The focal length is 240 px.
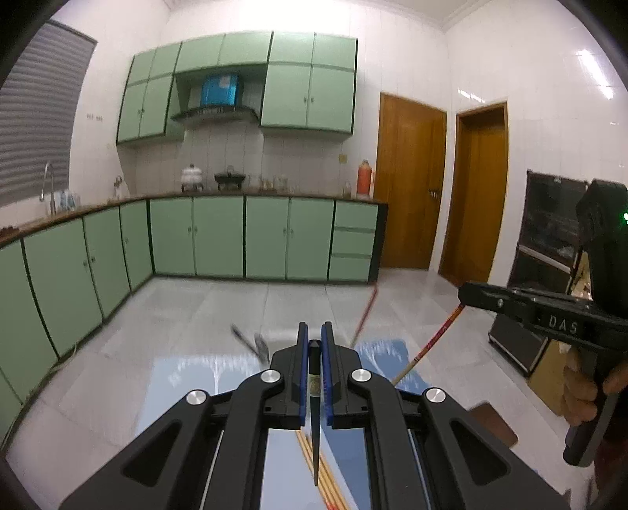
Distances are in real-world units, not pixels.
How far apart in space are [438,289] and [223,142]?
269.8 centimetres

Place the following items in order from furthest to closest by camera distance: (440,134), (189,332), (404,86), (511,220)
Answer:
(440,134) → (404,86) → (511,220) → (189,332)

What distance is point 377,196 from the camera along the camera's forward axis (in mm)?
2479

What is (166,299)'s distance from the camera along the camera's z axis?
1631mm

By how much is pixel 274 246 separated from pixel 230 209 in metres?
0.487

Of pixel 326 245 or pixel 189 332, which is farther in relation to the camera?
pixel 326 245

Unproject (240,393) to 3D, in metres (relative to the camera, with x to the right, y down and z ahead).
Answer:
(-0.023, 0.041, 0.067)

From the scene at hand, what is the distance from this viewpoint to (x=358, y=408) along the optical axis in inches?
2.61

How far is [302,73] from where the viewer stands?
157.2 centimetres

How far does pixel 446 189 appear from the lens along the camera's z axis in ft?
8.043

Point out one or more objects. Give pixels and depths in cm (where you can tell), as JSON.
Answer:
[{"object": "pale grey tiled floor", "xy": [196, 314], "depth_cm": 151.5}, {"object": "thin dark chopstick", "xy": [315, 428]}, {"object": "green-cabinet kitchen", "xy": [243, 239], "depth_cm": 195.4}]

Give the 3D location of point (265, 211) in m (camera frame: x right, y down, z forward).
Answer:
(-0.389, -0.450, 1.891)

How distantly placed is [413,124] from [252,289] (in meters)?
2.458

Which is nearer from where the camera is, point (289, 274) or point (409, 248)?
point (289, 274)

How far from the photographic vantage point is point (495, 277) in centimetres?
173.7

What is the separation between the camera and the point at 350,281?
2194 millimetres

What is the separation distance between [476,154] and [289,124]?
211.4 centimetres

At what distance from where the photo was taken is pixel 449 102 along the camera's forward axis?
2106mm
